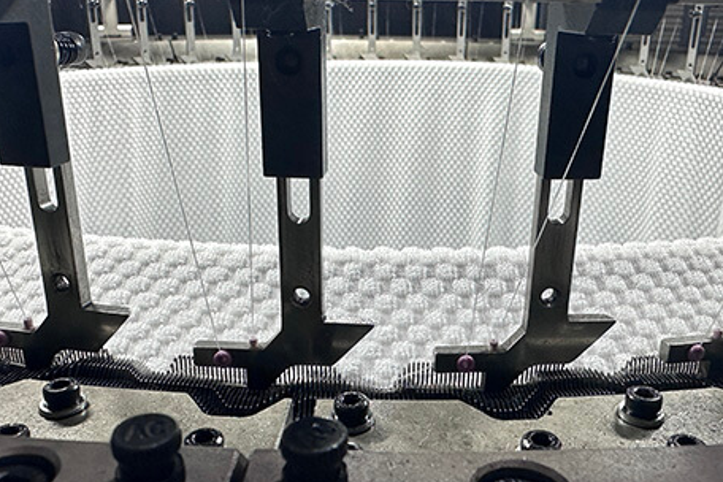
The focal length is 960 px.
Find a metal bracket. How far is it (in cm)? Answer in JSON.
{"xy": [558, 227], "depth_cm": 19.1}
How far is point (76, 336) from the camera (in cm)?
20.3
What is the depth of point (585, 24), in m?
0.175
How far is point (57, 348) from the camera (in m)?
0.203
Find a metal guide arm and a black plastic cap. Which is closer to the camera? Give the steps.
Metal guide arm: pixel (286, 167), depth ≈ 17.7 cm
Black plastic cap: pixel (146, 439), depth ≈ 13.6 cm
Compare the depths: 13.6 < 17.7
Answer: black plastic cap
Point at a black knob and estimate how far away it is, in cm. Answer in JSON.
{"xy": [314, 463], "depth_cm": 13.5}
